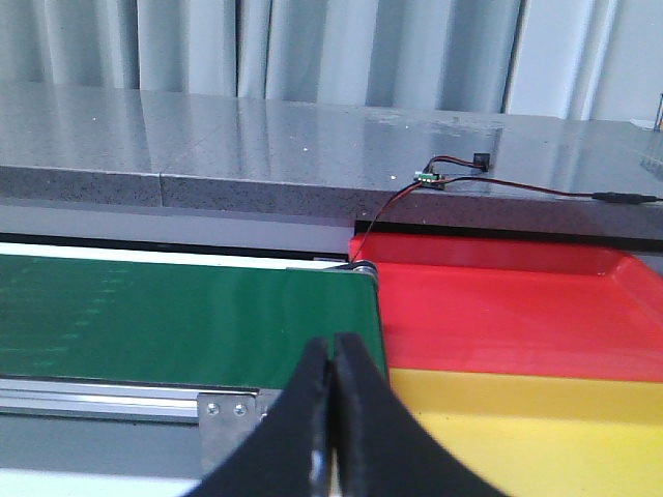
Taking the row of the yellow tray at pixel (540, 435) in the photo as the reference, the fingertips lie above it.
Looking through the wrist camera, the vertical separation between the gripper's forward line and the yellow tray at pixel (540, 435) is 7.3 in down.
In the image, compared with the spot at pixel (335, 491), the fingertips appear higher.
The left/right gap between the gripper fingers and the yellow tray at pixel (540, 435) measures 5.7 in to the right.
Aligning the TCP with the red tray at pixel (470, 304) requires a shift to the right.
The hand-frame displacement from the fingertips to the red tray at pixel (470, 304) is 5.5 in to the right, 7.0 in down and 14.4 in forward.
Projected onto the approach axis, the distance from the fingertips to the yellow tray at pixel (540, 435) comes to 7.6 in.
